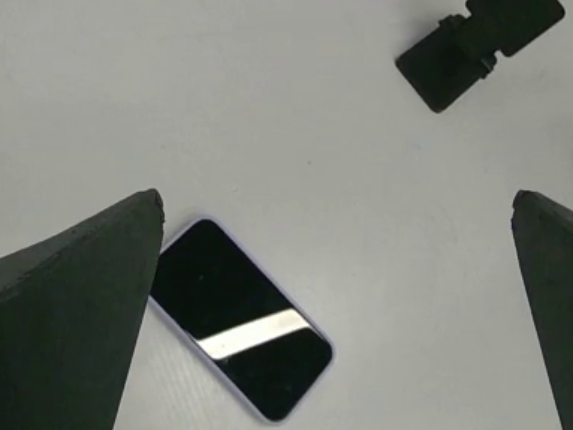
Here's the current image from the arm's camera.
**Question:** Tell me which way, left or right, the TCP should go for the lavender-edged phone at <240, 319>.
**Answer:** To grasp the lavender-edged phone at <240, 319>, the jaws have to slide left.

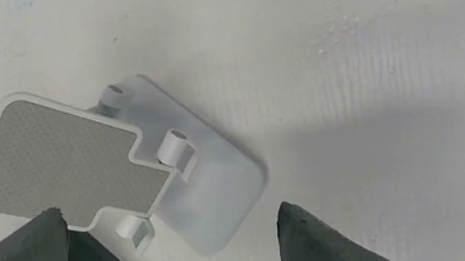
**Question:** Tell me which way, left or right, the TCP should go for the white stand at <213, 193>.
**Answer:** To grasp the white stand at <213, 193>, the jaws have to slide right.

